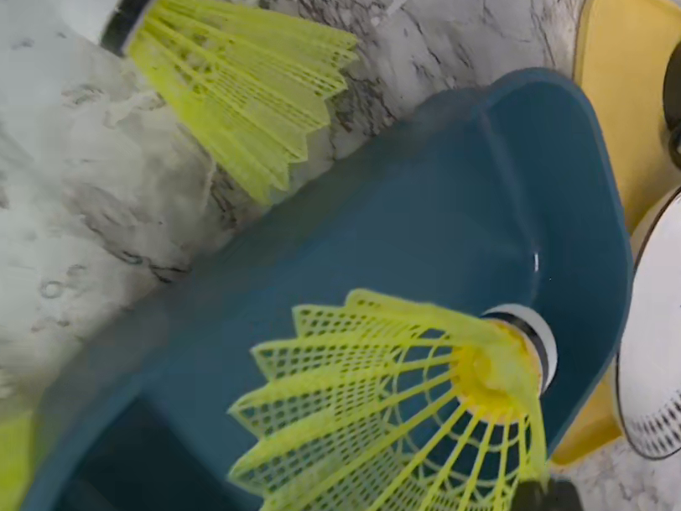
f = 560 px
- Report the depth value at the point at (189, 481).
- I'd say 0.249 m.
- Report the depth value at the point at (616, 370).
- I'd say 0.324 m.
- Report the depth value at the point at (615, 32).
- I'd say 0.317 m.
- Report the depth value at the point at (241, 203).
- I'd say 0.237 m.
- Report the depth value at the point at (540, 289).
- I'd say 0.319 m.
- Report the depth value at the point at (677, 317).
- I'd say 0.420 m.
